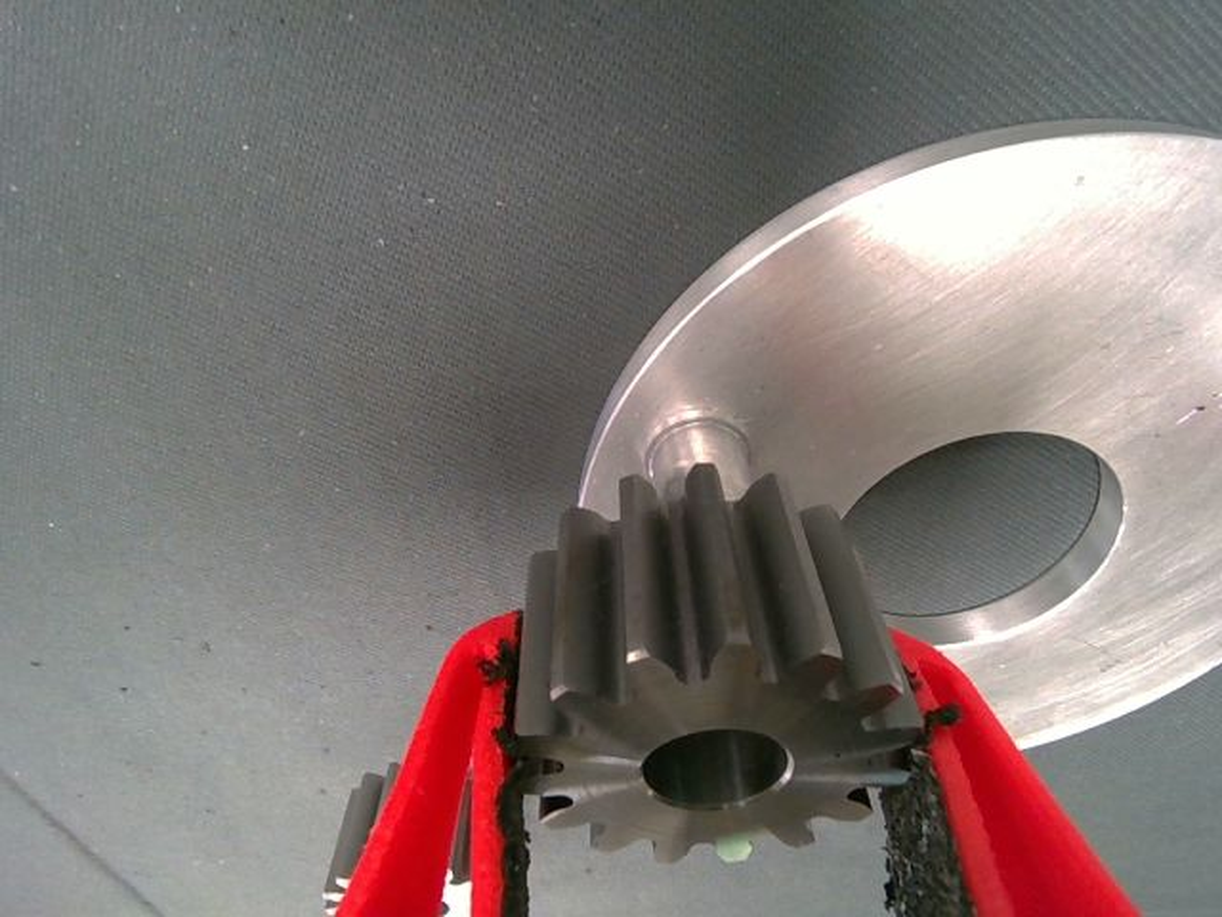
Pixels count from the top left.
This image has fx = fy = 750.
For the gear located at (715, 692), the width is 37 mm.
